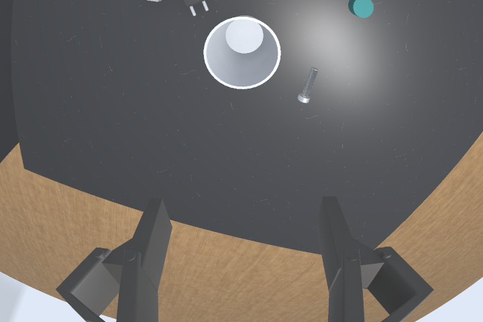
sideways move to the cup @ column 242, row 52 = left: 10 mm
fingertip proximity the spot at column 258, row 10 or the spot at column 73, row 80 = the spot at column 258, row 10
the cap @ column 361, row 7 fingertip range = 339 mm
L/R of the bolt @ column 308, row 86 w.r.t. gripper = right
